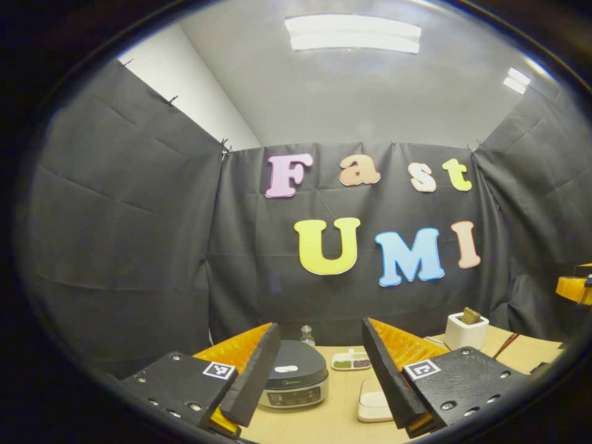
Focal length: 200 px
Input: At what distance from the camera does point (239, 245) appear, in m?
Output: 1.08 m
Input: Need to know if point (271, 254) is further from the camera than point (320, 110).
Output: no
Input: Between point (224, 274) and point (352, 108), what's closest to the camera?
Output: point (224, 274)
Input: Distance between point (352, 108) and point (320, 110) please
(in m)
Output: 0.46 m
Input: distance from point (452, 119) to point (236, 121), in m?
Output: 3.16 m
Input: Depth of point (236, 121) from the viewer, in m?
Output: 2.61 m
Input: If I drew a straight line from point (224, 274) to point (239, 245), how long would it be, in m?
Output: 0.21 m
